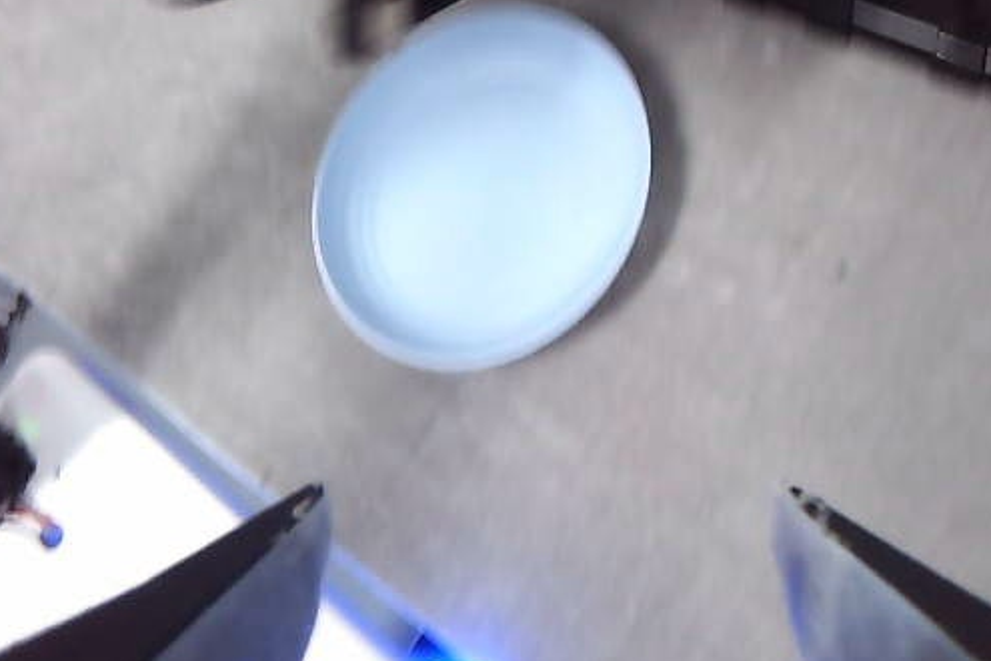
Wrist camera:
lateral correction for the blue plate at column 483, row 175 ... Left by 1.9 inches
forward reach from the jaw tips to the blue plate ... 15.5 inches
